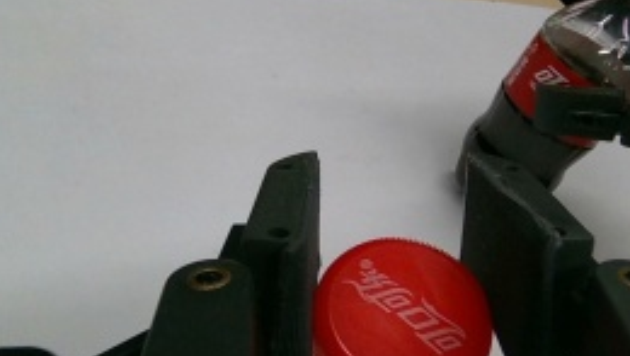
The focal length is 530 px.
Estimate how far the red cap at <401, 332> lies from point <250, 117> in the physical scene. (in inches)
About 9.6 inches.

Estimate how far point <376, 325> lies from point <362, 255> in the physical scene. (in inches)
About 0.5 inches.

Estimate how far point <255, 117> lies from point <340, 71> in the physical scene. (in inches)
About 3.5 inches.

